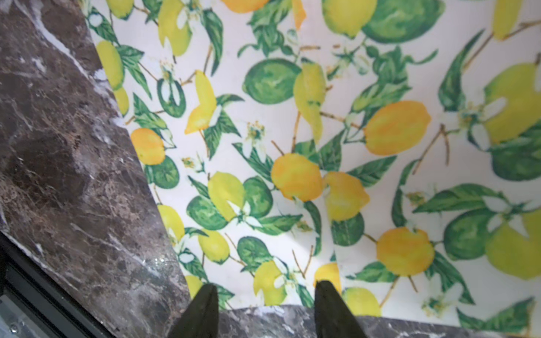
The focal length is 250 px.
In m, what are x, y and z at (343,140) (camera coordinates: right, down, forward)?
(0.030, -0.011, 0.103)

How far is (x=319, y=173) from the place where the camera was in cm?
11.1

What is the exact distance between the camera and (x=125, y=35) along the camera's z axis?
0.123 metres

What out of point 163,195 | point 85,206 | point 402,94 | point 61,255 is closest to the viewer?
point 402,94

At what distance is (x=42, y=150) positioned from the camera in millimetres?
180

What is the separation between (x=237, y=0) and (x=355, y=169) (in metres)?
0.082

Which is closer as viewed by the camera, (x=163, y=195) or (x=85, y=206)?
(x=163, y=195)

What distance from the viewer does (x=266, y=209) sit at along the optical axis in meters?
0.127

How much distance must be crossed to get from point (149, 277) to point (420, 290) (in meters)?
0.167

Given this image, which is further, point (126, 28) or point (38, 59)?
point (38, 59)

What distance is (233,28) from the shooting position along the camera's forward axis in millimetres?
104

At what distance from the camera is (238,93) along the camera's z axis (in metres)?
0.111

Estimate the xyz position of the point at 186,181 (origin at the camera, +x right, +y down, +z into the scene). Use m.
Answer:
(-0.047, 0.006, 0.140)

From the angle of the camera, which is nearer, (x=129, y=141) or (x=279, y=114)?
(x=279, y=114)

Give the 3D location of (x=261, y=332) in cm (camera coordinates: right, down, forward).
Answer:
(-0.6, 9.4, 16.0)

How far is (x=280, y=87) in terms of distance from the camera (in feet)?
0.342

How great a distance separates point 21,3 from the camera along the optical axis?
151 mm

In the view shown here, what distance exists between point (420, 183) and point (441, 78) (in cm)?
3.9

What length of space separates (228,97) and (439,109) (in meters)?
0.085

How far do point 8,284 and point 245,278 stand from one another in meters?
0.253

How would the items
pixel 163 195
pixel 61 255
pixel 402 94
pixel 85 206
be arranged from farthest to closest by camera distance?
1. pixel 61 255
2. pixel 85 206
3. pixel 163 195
4. pixel 402 94

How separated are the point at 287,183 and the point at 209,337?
0.204 feet

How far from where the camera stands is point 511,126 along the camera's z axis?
0.288ft
